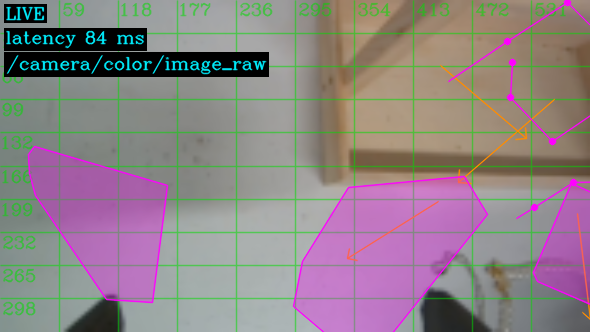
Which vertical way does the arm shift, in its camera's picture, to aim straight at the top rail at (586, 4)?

up

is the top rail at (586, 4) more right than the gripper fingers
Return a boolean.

true

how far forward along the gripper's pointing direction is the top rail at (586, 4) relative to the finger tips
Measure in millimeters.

92

